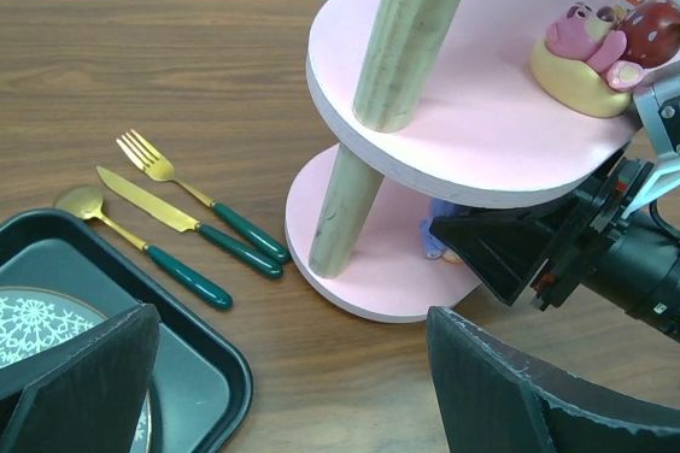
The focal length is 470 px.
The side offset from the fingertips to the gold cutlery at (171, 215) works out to one hundred sixteen millimetres left.
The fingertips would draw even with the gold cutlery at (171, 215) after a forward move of two hundred six millimetres.
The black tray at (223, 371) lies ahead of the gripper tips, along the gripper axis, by seventy-six millimetres.
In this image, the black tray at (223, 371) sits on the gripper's left.
